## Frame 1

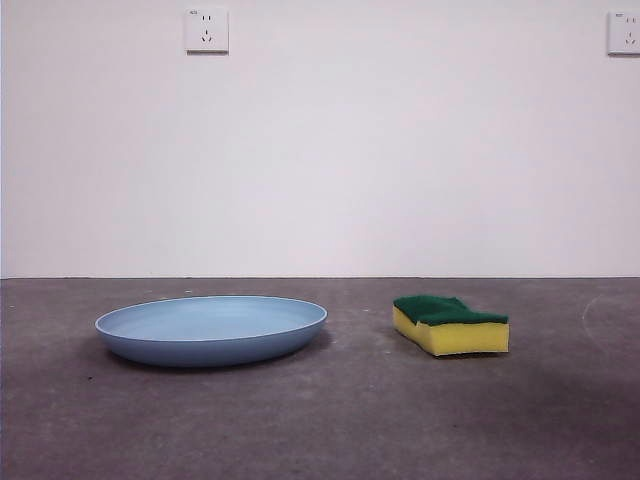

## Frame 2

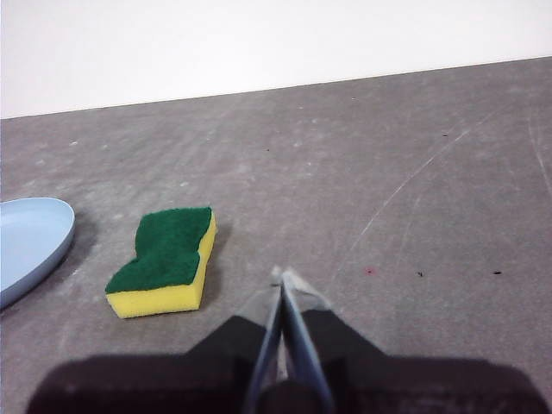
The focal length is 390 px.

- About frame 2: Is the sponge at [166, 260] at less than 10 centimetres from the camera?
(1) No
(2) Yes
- 1
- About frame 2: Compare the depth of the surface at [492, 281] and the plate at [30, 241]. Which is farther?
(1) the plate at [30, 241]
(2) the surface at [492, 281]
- 1
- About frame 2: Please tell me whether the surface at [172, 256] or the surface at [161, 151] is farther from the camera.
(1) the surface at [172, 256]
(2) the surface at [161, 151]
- 2
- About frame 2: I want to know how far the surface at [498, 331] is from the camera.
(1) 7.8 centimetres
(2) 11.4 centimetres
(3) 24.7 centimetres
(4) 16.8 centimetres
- 3
